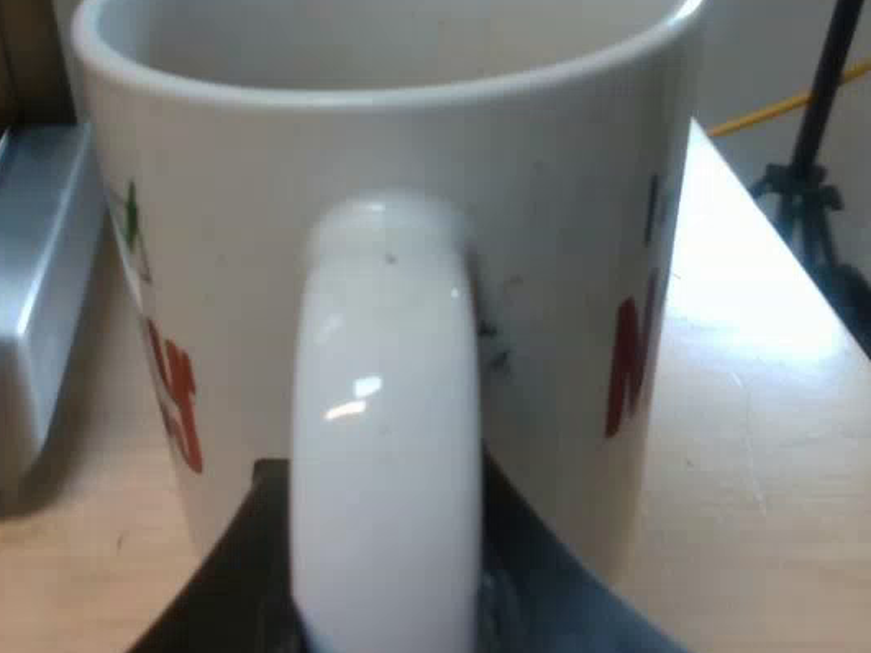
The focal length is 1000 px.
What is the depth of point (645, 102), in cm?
11.9
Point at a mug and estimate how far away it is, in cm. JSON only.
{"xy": [396, 133], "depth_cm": 10.7}
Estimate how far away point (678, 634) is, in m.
0.25
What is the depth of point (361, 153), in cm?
10.7
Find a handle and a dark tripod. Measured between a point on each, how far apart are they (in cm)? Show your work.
Handle: pixel (387, 429), depth ≈ 8.7 cm
Dark tripod: pixel (812, 130), depth ≈ 107.2 cm
Difference in the image plane ≈ 51.3 cm
Depth difference = 107.2 - 8.7 = 98.5 cm
Straight-line distance = √(difference in the image plane² + depth difference²) = √(51.3² + 98.5²) = 111.1 cm
